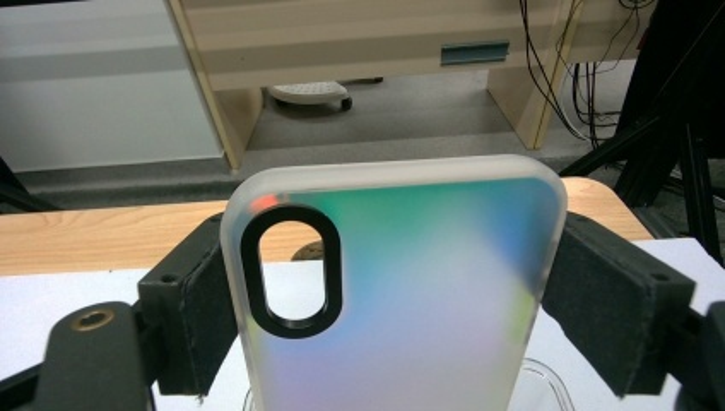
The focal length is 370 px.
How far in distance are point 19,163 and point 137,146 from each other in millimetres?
488

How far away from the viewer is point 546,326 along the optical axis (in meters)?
0.207

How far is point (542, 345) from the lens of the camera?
0.199 metres

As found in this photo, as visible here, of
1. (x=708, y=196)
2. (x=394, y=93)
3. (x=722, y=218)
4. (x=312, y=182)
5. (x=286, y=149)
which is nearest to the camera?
(x=312, y=182)

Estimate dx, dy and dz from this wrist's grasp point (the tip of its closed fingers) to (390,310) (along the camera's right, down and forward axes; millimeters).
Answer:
(-2, 16, -32)

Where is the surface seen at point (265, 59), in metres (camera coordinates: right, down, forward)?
(-0.311, -0.475, 1.208)

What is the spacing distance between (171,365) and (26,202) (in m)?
1.549

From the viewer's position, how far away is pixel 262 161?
5.005 feet

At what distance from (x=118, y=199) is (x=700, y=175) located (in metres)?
1.846

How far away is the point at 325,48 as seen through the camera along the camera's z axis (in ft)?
3.893

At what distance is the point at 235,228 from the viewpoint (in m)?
0.067

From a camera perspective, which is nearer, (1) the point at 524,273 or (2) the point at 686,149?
(1) the point at 524,273

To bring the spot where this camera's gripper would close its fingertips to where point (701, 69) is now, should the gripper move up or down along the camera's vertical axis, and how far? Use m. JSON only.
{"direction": "up", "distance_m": 0.319}

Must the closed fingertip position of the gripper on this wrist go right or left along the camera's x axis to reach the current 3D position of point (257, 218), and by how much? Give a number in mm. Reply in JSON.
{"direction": "left", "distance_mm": 27}

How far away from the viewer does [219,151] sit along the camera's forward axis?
141.6 centimetres

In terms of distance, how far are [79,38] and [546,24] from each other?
1.435 metres

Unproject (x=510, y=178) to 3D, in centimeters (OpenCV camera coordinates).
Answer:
(2.8, -0.5, 7.0)

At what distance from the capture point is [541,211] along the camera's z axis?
7.4cm

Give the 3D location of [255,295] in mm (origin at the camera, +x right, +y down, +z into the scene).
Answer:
(-21, 18, 74)

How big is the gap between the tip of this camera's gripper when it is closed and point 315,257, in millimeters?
183

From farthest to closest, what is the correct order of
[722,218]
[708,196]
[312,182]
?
[722,218] → [708,196] → [312,182]

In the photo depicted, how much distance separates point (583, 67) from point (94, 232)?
147.3cm

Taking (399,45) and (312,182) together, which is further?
(399,45)

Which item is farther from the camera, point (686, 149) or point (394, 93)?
point (394, 93)

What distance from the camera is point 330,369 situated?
86 millimetres

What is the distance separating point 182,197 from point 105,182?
0.381 m

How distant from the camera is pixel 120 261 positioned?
0.983 feet
